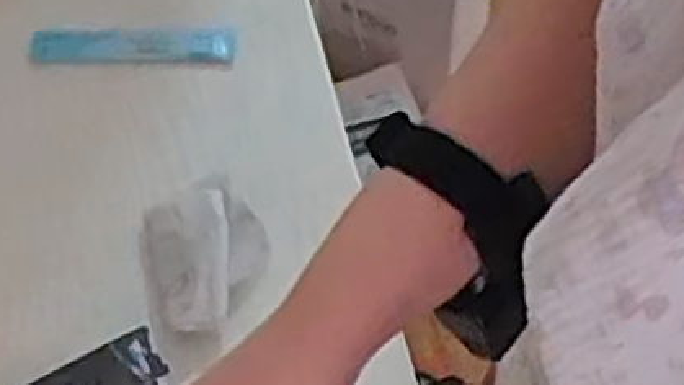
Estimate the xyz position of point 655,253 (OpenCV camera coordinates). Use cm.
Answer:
(8.0, 1.6, 28.7)

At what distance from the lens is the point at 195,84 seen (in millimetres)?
831

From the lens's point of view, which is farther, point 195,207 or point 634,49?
point 195,207

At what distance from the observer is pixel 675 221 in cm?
27.5

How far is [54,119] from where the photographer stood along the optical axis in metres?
0.807

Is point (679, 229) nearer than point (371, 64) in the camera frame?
Yes

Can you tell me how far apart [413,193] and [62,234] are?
0.374 m

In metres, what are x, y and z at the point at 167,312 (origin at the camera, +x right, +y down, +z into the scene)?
(-0.111, 0.076, 0.716)

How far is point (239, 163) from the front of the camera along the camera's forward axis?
783mm

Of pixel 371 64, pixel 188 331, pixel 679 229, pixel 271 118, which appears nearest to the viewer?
pixel 679 229

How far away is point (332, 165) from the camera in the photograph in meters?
0.772

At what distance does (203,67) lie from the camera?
841mm

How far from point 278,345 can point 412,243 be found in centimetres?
6.6

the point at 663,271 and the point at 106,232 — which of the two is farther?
the point at 106,232

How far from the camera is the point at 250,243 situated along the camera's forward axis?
739 mm

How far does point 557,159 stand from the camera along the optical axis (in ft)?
1.445

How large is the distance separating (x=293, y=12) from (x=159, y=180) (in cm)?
18.1

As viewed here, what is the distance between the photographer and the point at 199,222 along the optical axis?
74.3 centimetres

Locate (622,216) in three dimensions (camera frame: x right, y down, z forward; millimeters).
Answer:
(72, 6, 287)

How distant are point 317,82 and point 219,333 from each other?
208 millimetres

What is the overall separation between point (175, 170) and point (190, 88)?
78 millimetres

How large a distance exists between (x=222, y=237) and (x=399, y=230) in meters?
0.307

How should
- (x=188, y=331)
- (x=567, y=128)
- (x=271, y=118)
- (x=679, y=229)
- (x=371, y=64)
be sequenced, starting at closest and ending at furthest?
(x=679, y=229) → (x=567, y=128) → (x=188, y=331) → (x=271, y=118) → (x=371, y=64)
